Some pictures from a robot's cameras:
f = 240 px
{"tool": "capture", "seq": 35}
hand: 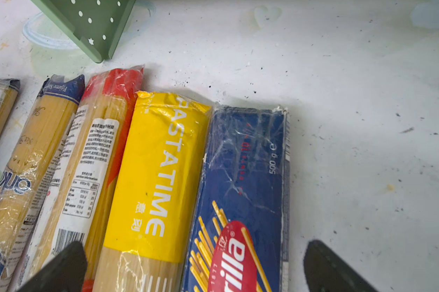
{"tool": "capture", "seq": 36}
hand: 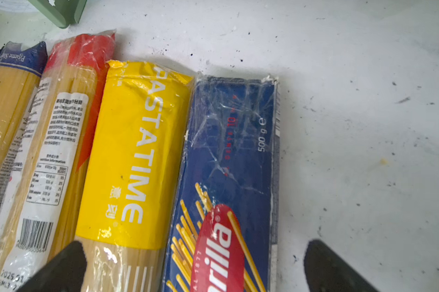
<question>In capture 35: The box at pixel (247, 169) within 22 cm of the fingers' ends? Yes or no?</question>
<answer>yes</answer>
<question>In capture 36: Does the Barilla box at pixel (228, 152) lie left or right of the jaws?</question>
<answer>right</answer>
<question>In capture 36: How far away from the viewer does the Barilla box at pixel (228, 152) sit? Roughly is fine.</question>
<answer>16 cm</answer>
